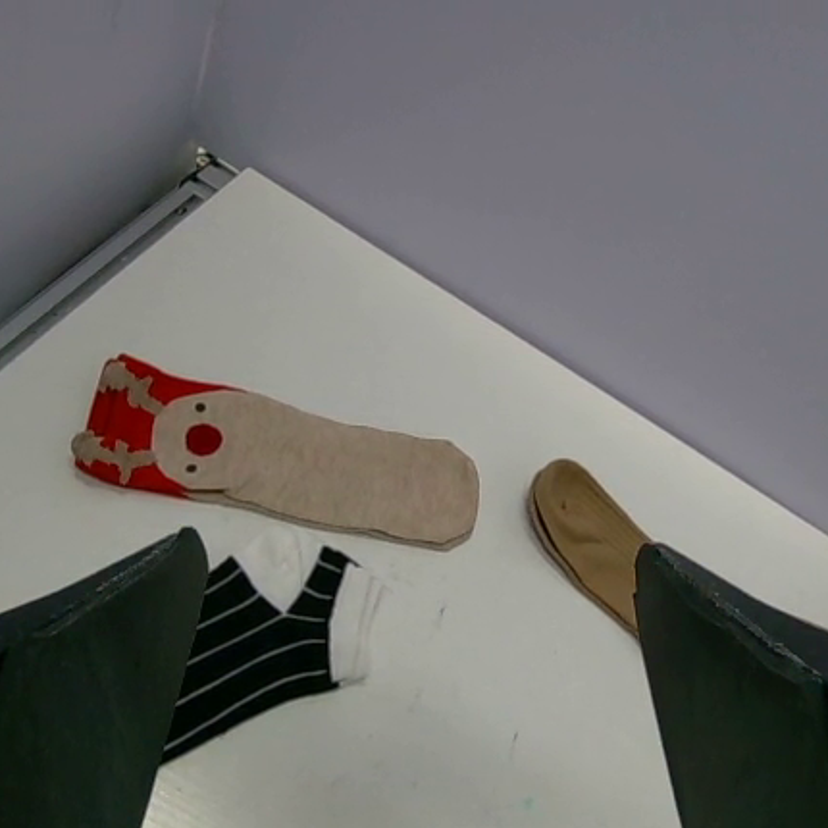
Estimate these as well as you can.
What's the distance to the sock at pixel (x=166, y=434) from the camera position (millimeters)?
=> Its depth is about 442mm.
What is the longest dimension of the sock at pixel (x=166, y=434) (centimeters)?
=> I make the sock at pixel (x=166, y=434) about 24cm.
